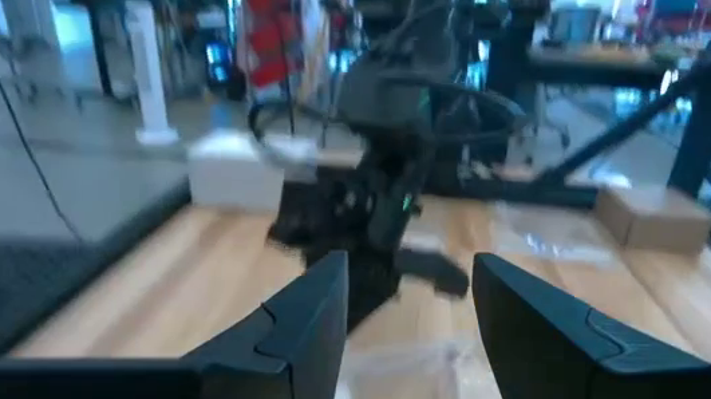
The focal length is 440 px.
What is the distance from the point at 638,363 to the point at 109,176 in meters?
2.895

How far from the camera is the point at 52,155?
2810 mm

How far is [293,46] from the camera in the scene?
11.415 ft

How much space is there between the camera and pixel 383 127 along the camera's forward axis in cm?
29.2

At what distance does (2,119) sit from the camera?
11.320 ft

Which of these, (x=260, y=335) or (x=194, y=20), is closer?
(x=260, y=335)

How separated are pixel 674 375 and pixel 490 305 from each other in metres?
0.048

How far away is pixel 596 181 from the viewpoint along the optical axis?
0.710 meters

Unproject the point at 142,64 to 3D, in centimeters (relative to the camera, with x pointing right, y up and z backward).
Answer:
(-142.5, 90.3, -295.3)

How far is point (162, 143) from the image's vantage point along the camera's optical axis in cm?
309.8

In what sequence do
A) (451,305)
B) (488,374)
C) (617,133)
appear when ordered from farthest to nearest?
(617,133) → (451,305) → (488,374)

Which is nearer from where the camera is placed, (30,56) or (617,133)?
(617,133)

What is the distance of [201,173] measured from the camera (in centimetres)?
59.8

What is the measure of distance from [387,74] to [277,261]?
27.8 centimetres

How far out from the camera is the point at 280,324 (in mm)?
68

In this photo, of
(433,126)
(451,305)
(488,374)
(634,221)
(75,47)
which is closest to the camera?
(433,126)

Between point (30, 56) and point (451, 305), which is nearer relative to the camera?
point (451, 305)

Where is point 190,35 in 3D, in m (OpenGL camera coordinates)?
(-1.530, 1.528, -4.086)

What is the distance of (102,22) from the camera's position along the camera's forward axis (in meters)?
3.731

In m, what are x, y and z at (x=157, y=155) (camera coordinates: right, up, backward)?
(-1.296, 0.286, -2.891)

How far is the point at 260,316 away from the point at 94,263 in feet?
1.527

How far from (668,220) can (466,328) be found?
342mm

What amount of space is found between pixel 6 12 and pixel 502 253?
524.0 cm
